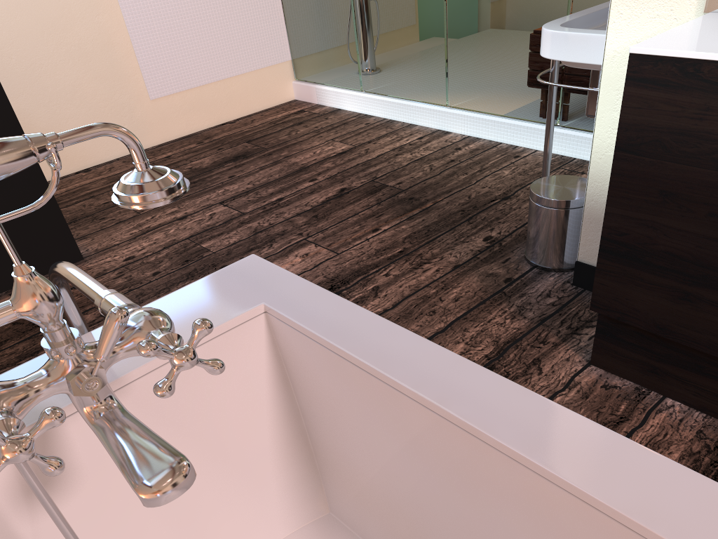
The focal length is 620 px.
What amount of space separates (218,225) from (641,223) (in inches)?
73.2

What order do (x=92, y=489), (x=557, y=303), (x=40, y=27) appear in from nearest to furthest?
(x=92, y=489), (x=557, y=303), (x=40, y=27)

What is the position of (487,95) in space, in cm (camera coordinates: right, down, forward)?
(67, -103, 324)

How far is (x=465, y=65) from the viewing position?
10.7ft

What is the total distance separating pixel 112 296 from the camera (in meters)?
0.67

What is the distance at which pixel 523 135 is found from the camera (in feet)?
10.4

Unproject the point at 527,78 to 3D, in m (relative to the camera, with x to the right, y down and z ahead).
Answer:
(0.82, -1.05, 3.02)

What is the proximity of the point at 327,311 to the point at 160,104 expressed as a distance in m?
3.27

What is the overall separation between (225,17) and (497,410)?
3.75m

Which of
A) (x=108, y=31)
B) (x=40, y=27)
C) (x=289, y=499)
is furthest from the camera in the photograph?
(x=108, y=31)

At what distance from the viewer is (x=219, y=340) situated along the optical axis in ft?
2.95

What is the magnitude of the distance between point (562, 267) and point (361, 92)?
2.22 m

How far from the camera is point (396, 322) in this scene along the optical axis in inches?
78.9

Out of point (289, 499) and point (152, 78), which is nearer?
point (289, 499)

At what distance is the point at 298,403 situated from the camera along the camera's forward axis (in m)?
1.02

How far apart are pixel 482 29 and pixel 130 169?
6.66 feet

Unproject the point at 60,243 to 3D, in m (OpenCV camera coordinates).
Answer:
(-1.20, -0.21, 2.50)

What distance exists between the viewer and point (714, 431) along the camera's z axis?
4.95ft

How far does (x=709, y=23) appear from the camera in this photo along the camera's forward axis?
1.32 metres

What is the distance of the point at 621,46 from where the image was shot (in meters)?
1.60

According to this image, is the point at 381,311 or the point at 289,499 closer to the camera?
the point at 289,499

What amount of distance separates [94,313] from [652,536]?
2066mm
